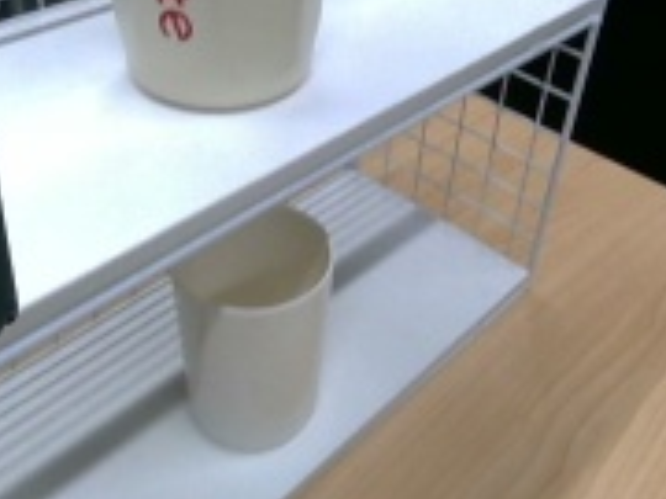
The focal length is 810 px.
Guess how far the tumbler at [257, 330] is from the lens. Measure in inches. Answer: ~13.3 inches
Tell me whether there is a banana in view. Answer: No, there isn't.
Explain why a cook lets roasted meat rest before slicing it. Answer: Resting helps the meat hold on to its juices when it is cut.
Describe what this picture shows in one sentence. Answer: A small two-level white rack with wire mesh at its end stands on a wood-grain surface, with a pale cup-like container on each level.
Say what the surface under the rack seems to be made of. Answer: Wood, or a wood-look laminate.
